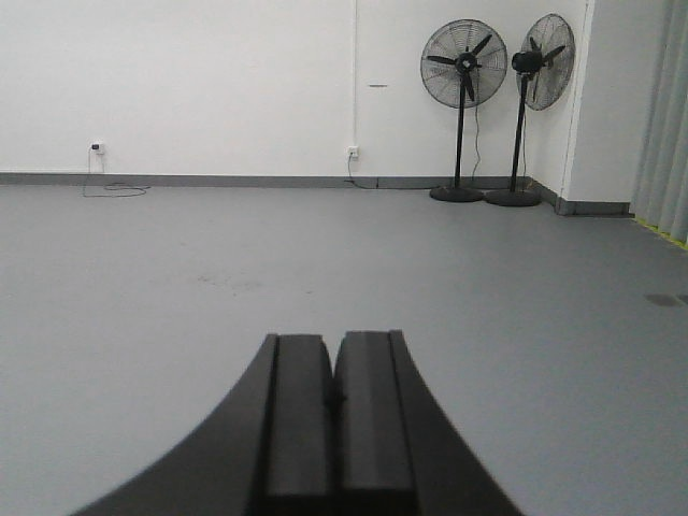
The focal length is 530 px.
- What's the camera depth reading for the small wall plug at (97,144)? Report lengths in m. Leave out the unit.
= 4.40
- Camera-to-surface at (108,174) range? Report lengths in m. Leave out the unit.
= 4.48
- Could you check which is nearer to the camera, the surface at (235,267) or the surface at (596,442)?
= surface at (596,442)
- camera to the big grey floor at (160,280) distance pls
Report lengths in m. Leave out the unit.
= 2.56
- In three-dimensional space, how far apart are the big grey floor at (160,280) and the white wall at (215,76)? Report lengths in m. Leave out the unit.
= 2.16
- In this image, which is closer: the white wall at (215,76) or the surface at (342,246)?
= surface at (342,246)
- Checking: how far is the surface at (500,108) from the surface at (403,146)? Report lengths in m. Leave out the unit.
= 0.78
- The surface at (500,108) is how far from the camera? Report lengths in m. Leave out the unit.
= 4.07
